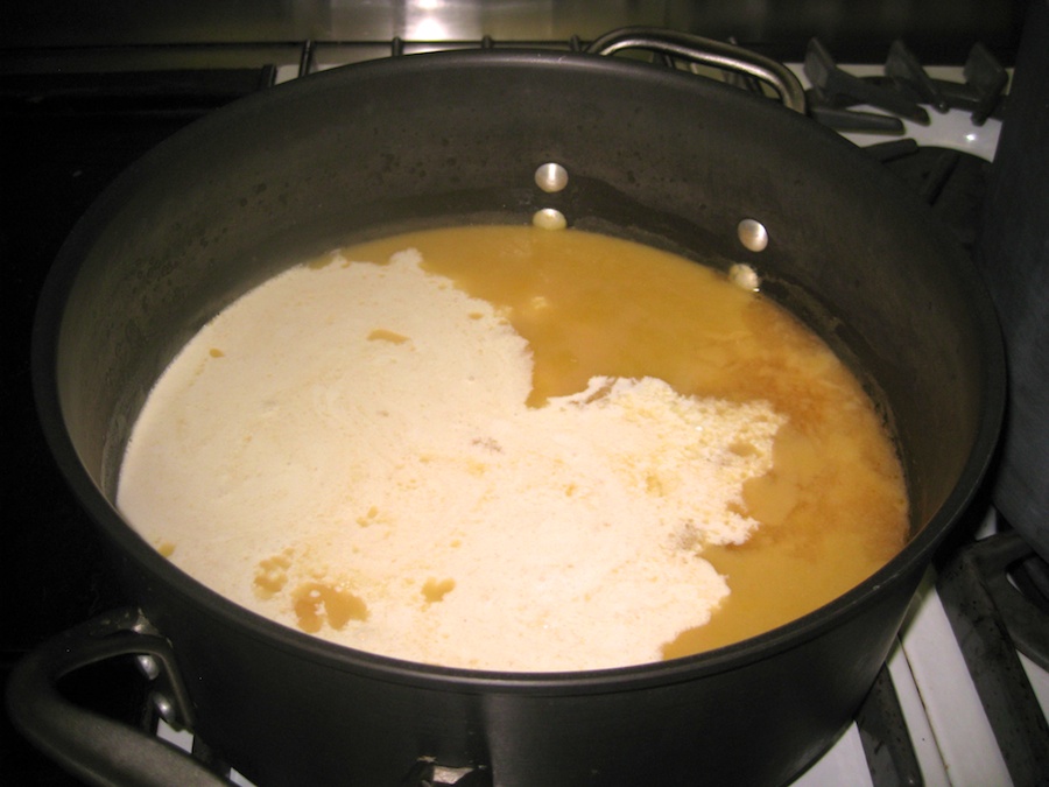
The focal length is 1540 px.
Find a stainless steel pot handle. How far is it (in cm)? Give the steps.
Pixel: (708, 57)
Edges: (605, 34), (801, 85)
Size in the image = √((801 − 605)² + (85 − 34)²) = 203 px
Physical size ≈ 9.5 cm
Distance = focal length × physical size ÷ size in the image = 1540 × 9.5 ÷ 203 = 72.1 cm
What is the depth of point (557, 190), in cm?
80.7
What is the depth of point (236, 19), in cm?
86.2
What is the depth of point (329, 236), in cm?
79.7
